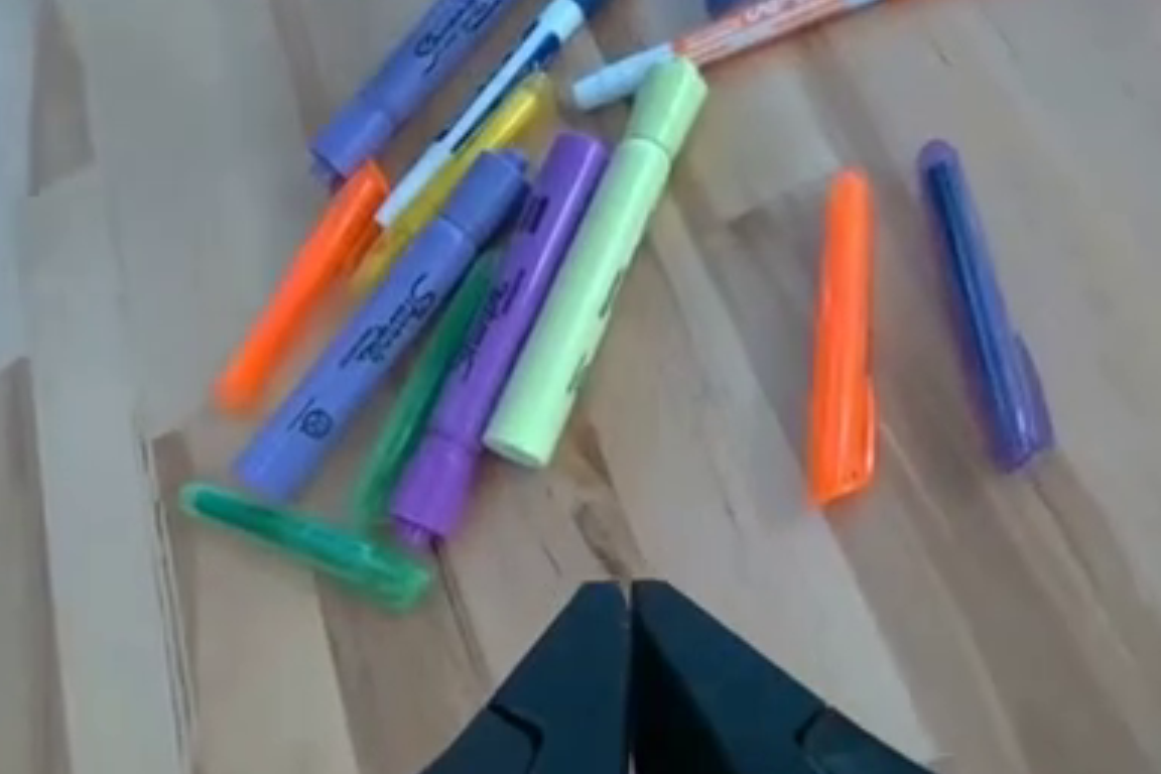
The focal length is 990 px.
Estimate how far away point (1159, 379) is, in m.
0.22
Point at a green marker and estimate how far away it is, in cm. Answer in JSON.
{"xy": [539, 394], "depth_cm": 25.1}
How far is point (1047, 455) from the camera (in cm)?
21.9
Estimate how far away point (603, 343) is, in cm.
26.6
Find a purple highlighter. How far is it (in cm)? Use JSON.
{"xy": [433, 494], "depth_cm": 25.2}
